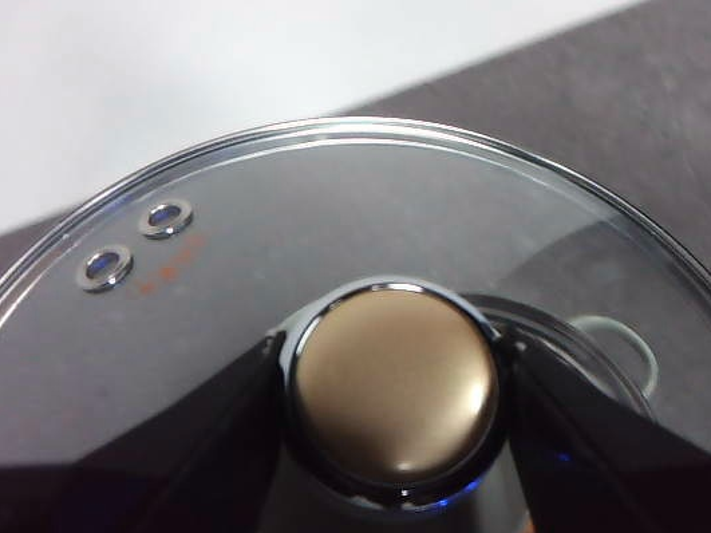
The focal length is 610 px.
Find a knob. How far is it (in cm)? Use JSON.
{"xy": [394, 394], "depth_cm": 11.0}
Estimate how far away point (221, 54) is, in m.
0.722
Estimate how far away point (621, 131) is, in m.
0.786
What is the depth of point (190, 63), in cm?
71.0
